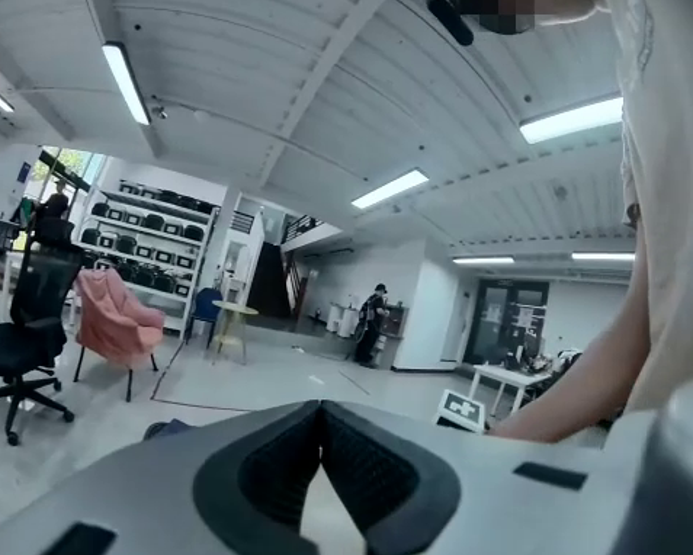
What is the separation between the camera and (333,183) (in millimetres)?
3391

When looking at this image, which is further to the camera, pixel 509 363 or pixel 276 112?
pixel 509 363

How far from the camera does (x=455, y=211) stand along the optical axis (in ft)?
10.969

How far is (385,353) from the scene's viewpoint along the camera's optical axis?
13.991 feet

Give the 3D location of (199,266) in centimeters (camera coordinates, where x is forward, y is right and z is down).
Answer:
(299.9, -228.3, -20.6)

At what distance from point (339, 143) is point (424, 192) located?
143.2 cm

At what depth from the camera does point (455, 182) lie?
266.2 cm

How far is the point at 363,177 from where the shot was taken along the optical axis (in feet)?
10.105

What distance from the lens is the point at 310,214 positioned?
414.9 cm

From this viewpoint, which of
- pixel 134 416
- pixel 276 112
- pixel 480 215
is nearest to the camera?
pixel 134 416

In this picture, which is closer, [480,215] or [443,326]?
[480,215]

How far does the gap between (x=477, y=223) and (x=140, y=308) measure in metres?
4.693

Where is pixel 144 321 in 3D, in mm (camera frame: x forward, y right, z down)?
(1440, -1766, 363)

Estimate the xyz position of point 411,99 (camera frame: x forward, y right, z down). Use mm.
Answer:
(1653, 604, -1566)

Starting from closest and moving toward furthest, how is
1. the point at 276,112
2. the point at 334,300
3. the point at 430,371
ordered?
the point at 276,112, the point at 430,371, the point at 334,300

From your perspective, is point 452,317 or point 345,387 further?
point 452,317

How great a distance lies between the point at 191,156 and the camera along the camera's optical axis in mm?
2894

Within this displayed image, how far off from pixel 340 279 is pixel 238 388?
444.2 cm

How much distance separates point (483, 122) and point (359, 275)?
4.321m

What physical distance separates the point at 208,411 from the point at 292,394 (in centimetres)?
95.8

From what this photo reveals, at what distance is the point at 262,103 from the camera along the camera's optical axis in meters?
1.904

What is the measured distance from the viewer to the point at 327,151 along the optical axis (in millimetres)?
2633

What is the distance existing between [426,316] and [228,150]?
15.535ft
